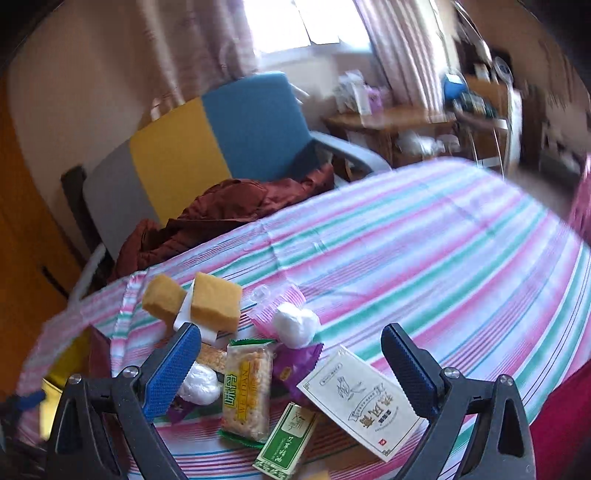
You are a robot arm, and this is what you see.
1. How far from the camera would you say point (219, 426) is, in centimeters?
Maybe 18.4 cm.
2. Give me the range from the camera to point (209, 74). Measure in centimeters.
Looks like 74.6 cm.
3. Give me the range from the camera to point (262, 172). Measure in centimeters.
The depth is 89.7 cm.
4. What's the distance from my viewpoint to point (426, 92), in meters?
About 0.893 m.
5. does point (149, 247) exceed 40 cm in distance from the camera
Yes
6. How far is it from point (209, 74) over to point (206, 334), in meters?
~1.097 m
